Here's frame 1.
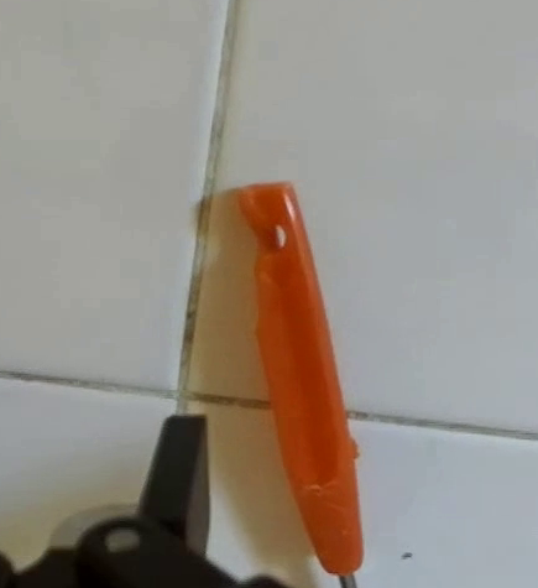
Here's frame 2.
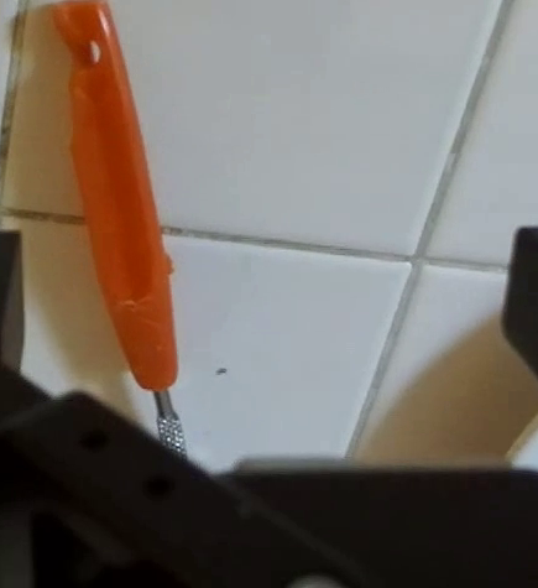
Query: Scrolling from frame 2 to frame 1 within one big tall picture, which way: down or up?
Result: up
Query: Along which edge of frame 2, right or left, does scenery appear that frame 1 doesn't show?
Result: right
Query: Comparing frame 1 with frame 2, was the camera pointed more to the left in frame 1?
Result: yes
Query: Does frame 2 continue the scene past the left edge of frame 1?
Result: no
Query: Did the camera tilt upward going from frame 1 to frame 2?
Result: no
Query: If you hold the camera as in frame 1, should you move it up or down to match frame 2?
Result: down
